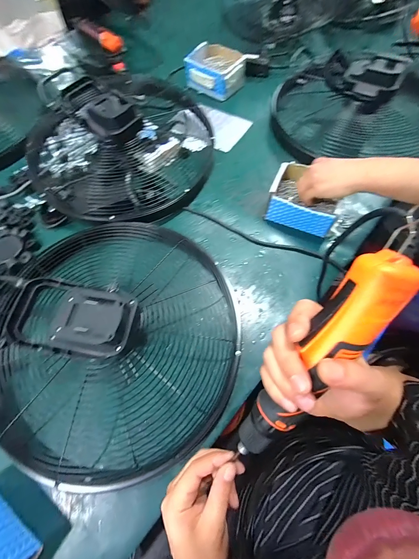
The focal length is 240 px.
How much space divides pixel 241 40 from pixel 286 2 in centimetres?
16.0

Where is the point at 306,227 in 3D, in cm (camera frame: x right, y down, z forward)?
(19.9, -10.7, 49.5)

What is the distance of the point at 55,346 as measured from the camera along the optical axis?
355mm

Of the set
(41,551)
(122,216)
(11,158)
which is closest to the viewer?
(41,551)

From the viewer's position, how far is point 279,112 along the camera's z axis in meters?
0.680

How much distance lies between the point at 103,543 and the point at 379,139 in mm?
949

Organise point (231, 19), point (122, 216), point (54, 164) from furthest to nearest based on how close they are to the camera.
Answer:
point (231, 19) → point (54, 164) → point (122, 216)

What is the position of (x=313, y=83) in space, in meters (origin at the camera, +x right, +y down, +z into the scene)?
(0.258, -0.489, 0.605)

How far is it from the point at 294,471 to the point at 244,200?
0.504 metres

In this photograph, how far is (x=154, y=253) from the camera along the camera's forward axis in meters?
0.515

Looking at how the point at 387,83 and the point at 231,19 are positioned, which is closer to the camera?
the point at 387,83

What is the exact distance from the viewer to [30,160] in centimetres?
53.6

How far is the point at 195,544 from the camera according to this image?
0.247 metres

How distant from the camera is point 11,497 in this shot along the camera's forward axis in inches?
14.44

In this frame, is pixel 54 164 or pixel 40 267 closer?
pixel 40 267

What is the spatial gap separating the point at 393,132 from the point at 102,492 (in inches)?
36.33

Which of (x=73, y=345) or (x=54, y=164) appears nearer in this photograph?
(x=73, y=345)

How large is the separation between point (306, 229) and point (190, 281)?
262 millimetres

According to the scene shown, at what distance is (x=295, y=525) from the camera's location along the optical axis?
0.302m

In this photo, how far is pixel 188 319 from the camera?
45.2cm

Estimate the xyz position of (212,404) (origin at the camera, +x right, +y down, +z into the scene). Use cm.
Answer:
(0.5, 20.2, 39.4)

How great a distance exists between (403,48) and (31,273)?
1073 mm

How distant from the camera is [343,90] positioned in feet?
1.893
